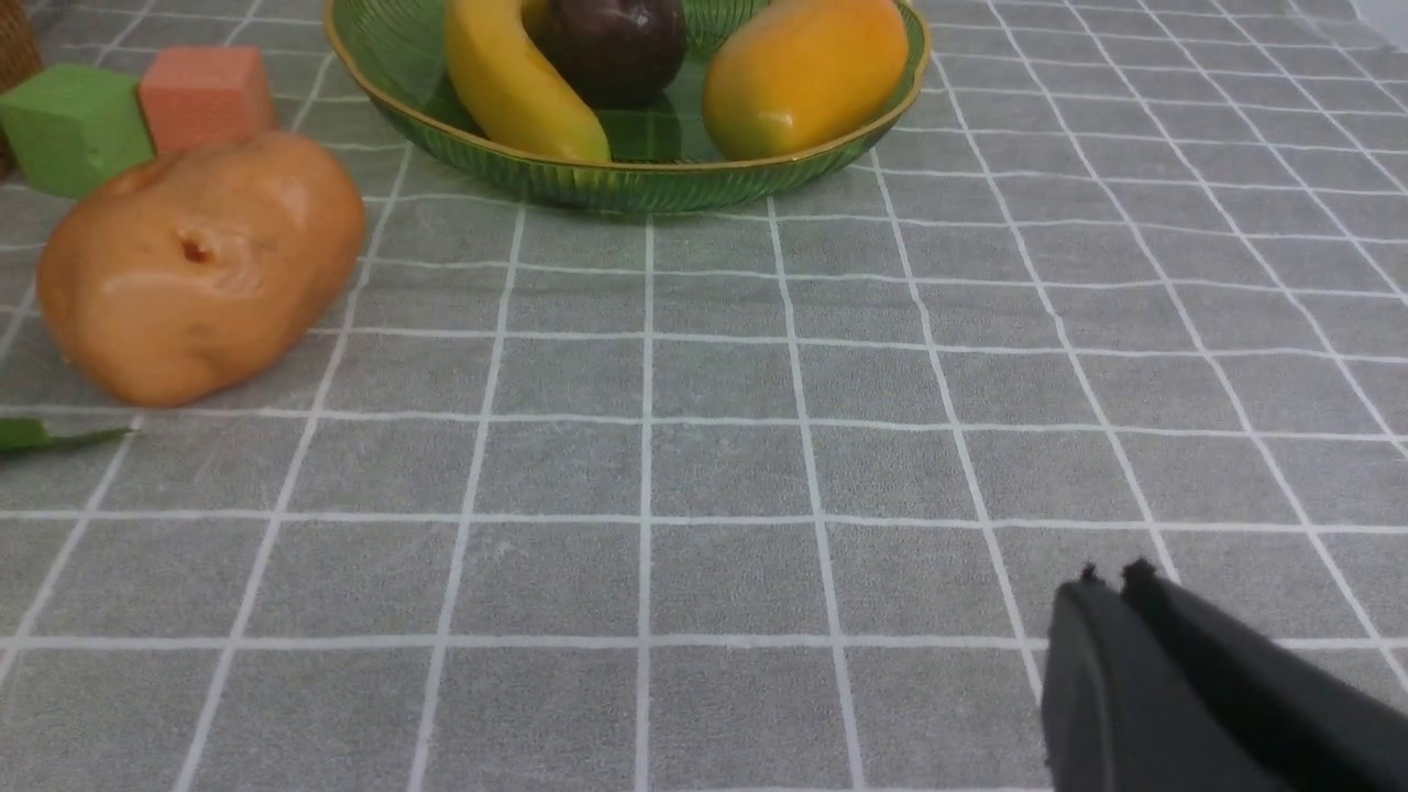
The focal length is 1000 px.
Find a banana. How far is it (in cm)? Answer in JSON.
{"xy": [520, 100], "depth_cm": 37.9}
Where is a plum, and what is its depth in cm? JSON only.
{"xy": [613, 45], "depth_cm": 41.1}
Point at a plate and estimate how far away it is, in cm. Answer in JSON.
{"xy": [667, 177], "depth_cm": 35.5}
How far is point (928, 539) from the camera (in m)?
0.28
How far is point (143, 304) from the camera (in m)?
0.27
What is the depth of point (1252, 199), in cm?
42.7
